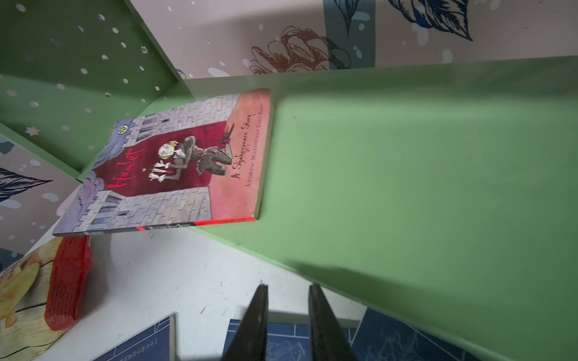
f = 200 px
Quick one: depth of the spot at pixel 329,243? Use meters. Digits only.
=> 0.115
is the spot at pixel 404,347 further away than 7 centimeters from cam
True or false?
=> True
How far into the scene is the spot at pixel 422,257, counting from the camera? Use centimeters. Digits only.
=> 9.9
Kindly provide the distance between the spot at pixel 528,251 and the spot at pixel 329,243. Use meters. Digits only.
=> 0.086
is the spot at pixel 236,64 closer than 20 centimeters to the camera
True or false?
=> False
